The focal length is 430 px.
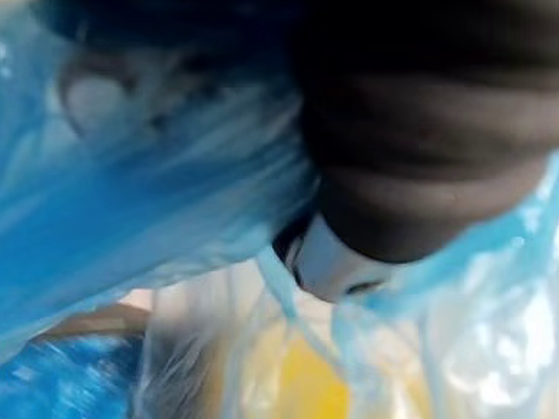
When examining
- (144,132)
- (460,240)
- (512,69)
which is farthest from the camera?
(460,240)

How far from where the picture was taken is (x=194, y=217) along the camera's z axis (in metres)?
0.08

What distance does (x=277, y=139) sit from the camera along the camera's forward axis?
72 mm

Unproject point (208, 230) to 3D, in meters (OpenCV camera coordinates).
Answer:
(-0.014, 0.004, 0.082)

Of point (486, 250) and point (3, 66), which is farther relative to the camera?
point (486, 250)

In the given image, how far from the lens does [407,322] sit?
129 mm

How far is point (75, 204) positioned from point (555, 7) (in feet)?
0.25

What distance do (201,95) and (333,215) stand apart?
0.03 meters

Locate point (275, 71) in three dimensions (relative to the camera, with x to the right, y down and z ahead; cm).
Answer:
(-0.1, -2.0, 6.7)

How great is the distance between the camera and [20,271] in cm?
8.7

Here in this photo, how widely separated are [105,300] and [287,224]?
1.78 inches

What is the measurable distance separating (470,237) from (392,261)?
0.195ft

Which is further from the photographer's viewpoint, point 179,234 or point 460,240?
point 460,240

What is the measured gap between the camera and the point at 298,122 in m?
0.07

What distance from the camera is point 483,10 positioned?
0.152 feet

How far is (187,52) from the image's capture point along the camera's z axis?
6.7cm

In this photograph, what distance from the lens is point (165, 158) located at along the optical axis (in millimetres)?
75

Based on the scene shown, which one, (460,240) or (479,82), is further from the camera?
(460,240)

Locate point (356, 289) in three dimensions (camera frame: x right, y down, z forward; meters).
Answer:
(0.015, 0.016, 0.085)

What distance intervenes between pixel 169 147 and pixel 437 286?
0.09 metres

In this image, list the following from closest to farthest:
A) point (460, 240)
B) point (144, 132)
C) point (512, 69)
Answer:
point (512, 69), point (144, 132), point (460, 240)

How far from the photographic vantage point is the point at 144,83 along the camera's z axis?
70 millimetres

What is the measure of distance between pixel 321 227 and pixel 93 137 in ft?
0.14
